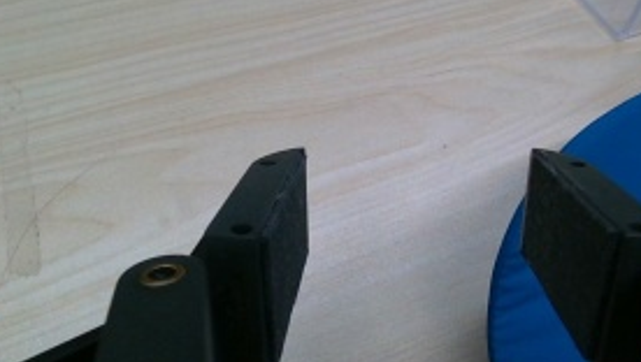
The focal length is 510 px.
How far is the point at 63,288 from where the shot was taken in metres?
0.169

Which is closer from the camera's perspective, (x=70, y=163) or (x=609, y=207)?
(x=609, y=207)

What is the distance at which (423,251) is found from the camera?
6.51 inches

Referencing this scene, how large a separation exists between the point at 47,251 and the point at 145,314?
5.03 inches

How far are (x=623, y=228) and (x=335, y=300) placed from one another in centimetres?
10.1

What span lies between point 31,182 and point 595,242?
0.186 meters

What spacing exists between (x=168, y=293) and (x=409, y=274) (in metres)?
0.104

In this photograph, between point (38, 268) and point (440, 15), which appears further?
point (440, 15)

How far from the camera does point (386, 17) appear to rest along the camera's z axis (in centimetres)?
22.9

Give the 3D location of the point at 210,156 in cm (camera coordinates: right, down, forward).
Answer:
(-4.0, -0.9, 19.3)

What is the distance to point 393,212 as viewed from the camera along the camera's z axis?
174 millimetres

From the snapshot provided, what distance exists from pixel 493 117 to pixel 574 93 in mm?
38

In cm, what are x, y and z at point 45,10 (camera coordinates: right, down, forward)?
(-12.1, -7.6, 24.3)

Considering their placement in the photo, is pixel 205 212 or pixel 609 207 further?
pixel 205 212

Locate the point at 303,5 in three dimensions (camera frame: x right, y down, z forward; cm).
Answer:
(-0.7, -8.1, 23.6)

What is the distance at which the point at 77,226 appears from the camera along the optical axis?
180 mm

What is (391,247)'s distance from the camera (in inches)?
6.59

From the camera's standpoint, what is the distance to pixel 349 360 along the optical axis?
0.149m

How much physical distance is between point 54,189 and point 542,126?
181 millimetres

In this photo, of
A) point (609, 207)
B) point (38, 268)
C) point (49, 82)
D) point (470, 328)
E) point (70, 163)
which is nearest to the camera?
point (609, 207)

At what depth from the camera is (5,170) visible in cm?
19.5

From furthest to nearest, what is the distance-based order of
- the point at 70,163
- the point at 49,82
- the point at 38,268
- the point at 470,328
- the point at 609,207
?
the point at 49,82
the point at 70,163
the point at 38,268
the point at 470,328
the point at 609,207

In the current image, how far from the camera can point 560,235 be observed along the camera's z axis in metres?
0.089
